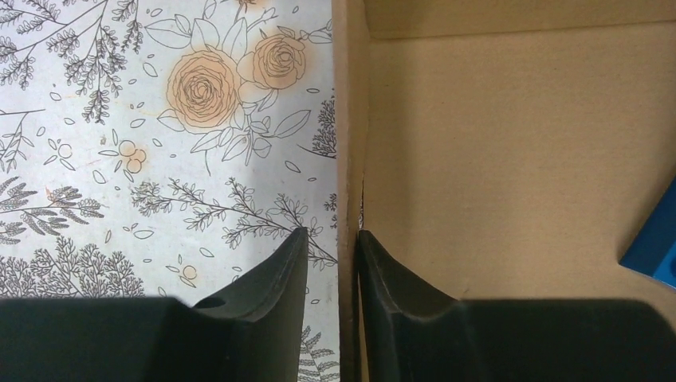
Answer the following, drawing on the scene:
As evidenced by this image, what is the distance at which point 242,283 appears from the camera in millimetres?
88

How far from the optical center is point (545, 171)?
15.3 centimetres

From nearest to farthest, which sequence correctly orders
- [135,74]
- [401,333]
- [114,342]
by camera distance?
[114,342] < [401,333] < [135,74]

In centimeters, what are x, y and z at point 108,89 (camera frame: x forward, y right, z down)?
(17.7, -12.0, -5.5)

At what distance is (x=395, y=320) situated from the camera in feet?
0.189

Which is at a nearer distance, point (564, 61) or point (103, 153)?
point (564, 61)

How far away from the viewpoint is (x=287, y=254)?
113 mm

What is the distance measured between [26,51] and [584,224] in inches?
11.53

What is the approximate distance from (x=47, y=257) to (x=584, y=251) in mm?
271

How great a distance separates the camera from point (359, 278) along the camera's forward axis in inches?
4.96

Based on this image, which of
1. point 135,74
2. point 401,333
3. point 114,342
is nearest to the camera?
point 114,342

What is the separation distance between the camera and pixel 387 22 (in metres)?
0.151

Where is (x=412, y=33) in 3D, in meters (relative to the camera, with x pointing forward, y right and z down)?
(0.153, 0.033, -0.072)

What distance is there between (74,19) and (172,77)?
6.4 cm

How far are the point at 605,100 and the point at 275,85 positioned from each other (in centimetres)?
14.8

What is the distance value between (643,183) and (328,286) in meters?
0.145

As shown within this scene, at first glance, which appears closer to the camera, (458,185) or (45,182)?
(458,185)

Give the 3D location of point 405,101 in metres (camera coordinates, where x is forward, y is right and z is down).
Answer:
(0.160, 0.031, -0.044)

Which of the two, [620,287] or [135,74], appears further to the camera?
[135,74]

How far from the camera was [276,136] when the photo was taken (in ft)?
0.543

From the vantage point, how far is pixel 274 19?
16.3cm

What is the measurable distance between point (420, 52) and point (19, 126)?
21.5 centimetres

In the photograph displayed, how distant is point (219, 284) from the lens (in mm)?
173
